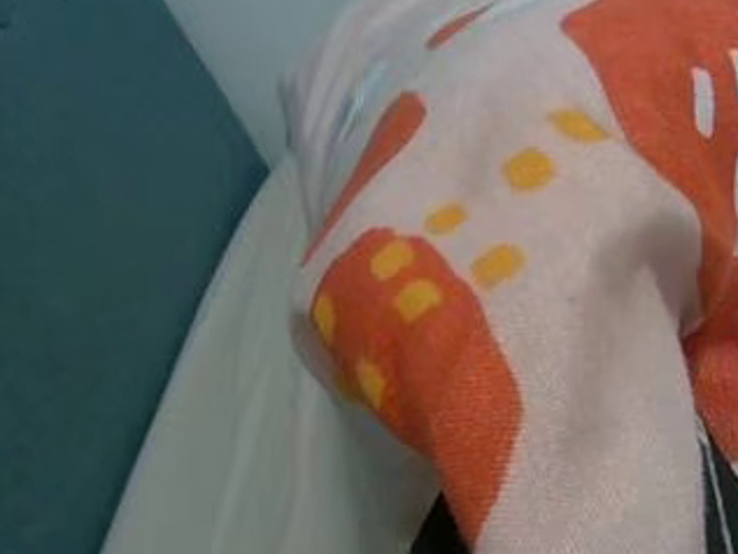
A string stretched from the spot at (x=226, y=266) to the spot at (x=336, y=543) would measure 340 mm.
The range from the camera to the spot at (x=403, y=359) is 79 mm.
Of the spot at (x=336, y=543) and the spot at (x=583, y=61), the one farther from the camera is the spot at (x=336, y=543).
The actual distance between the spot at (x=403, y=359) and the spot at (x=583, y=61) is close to 42 mm.
